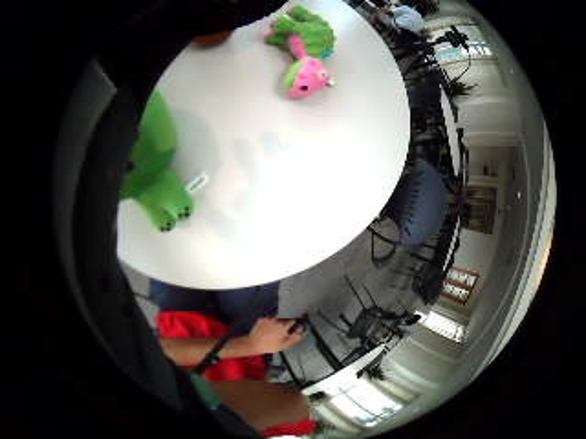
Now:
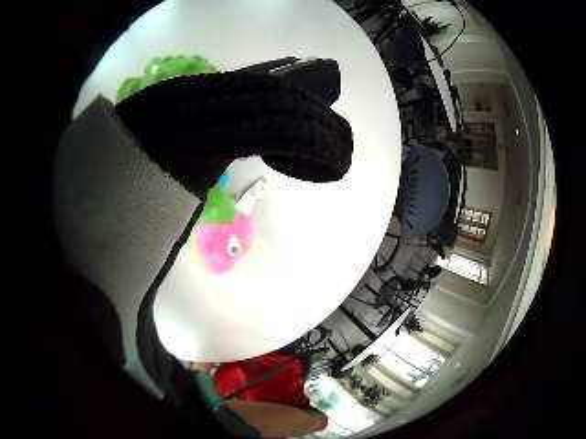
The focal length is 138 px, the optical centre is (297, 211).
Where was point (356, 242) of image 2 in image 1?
[374, 169]
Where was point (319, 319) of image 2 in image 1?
[330, 244]
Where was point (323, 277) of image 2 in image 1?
[348, 178]
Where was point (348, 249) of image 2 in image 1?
[369, 170]
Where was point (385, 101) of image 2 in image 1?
[399, 104]
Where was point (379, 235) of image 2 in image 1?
[390, 183]
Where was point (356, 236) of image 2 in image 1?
[375, 164]
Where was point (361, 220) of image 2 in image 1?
[379, 155]
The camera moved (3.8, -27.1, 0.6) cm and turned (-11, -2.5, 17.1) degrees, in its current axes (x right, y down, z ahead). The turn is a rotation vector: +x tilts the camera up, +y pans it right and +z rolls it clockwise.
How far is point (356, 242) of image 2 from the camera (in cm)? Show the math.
Match in image 1: (374, 169)
Lens distortion: too large to triangulate
Estimated depth: about 25.8 cm
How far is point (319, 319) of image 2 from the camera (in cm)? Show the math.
Match in image 1: (330, 244)
Lens distortion: too large to triangulate
Estimated depth: about 27.7 cm
